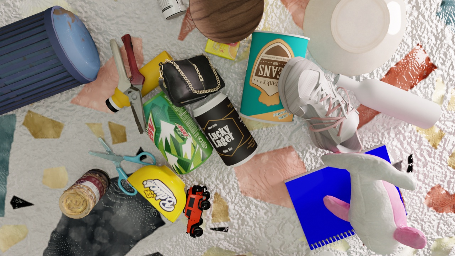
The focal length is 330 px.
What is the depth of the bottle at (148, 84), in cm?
59.3
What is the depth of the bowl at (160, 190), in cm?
60.9
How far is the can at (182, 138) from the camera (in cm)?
59.4
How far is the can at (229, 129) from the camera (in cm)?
60.1
